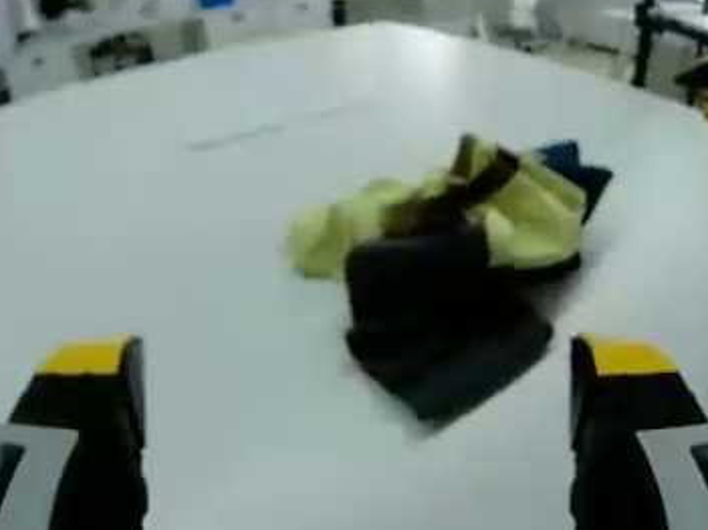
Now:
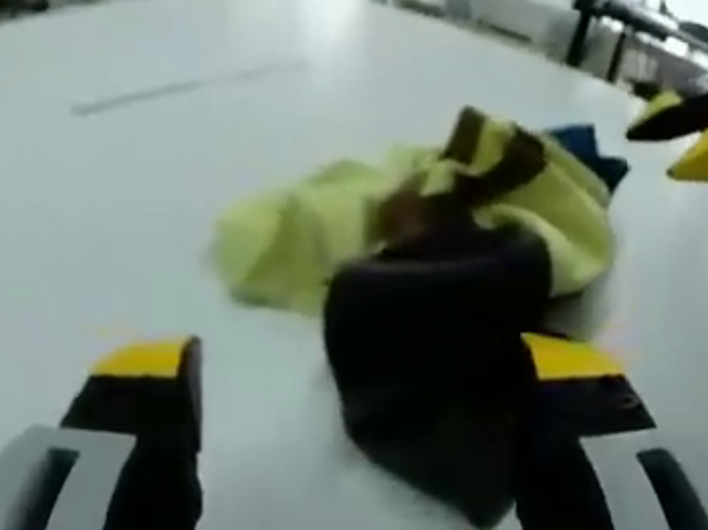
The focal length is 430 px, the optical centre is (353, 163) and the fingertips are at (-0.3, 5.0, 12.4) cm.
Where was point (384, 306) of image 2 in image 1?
[376, 267]
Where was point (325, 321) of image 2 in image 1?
[348, 284]
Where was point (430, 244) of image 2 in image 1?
[415, 230]
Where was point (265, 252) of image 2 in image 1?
[317, 242]
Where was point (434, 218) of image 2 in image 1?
[425, 214]
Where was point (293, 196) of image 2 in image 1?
[338, 204]
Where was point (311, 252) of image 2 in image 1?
[347, 241]
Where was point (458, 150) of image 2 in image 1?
[459, 167]
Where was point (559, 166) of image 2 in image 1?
[528, 174]
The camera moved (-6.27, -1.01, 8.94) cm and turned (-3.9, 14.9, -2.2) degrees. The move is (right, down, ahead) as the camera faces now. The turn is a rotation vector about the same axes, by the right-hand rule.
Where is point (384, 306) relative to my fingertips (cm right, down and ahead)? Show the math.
Match in image 1: (376, 267)
Lens distortion: small
Corrected for the turn = (376, 267) rotated by (3.9, -14.9, 2.2) degrees = (260, 237)
Disparity in x = 260 - 384 = -124 px
Pixels from centre = 260 - 353 = -93 px
Depth = (focal length * move right - pixels from centre * move ahead) / disparity = (430 * (-6.27) - (-93) * 8.94) / (-124) = (-2696.1 - (-831.42)) / (-124) = -1864.68 / (-124) = 15.0 cm
Right of the camera ~ 1.2 cm
Down from the camera ~ 5.3 cm
Offset = (right, down, depth) - fingertips = (1.2, 5.3, 15.0) - (-0.3, 5.0, 12.4) = (1.5, 0.3, 2.6) cm
Would the fingertips close on that exact spot? no
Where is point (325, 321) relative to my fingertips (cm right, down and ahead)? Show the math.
Match in image 1: (348, 284)
Lens distortion: small
Corrected for the turn = (348, 284) rotated by (3.9, -14.9, 2.2) degrees = (230, 254)
Disparity in x = 230 - 325 = -95 px
Pixels from centre = 230 - 353 = -123 px
Depth = (focal length * move right - pixels from centre * move ahead) / disparity = (430 * (-6.27) - (-123) * 8.94) / (-95) = (-2696.1 - (-1099.62)) / (-95) = -1596.48 / (-95) = 16.8 cm
Right of the camera ~ -1.1 cm
Down from the camera ~ 6.5 cm
Offset = (right, down, depth) - fingertips = (-1.1, 6.5, 16.8) - (-0.3, 5.0, 12.4) = (-0.8, 1.5, 4.4) cm
Would the fingertips close on that exact spot? no
